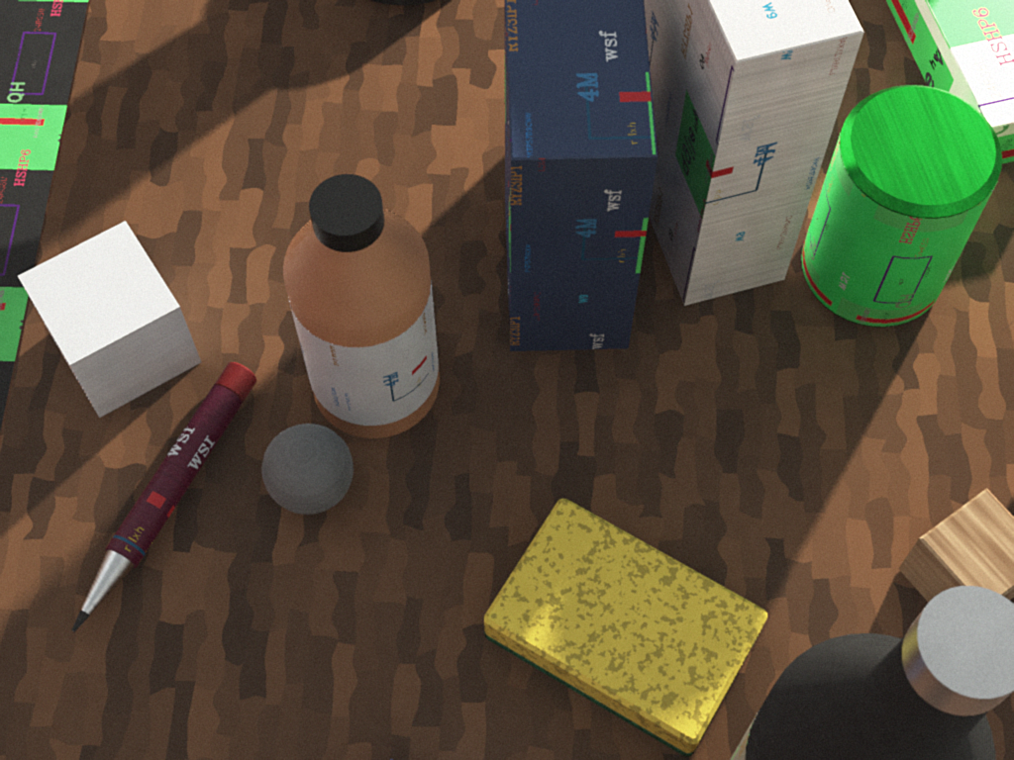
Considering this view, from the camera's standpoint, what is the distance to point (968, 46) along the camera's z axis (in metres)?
0.804

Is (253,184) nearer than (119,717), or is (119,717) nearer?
(119,717)

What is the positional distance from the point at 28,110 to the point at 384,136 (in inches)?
47.71

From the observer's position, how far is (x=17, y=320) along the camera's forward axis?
175.9cm

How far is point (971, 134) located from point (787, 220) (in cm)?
9.3

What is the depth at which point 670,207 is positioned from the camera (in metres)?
0.754

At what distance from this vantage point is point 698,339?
76.9 cm

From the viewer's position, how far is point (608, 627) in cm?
67.3

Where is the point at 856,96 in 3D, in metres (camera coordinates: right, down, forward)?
(0.194, -0.158, 0.839)

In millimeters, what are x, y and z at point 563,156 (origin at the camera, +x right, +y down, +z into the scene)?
(23, -91, 617)

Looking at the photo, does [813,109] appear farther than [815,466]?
No

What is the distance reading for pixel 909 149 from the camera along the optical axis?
68.9 centimetres

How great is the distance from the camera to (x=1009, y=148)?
0.805 m

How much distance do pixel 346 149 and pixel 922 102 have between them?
1.003 ft

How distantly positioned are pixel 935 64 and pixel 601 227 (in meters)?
0.273

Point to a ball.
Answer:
[307, 468]

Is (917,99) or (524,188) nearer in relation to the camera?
(524,188)

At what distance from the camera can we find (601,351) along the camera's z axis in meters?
0.766
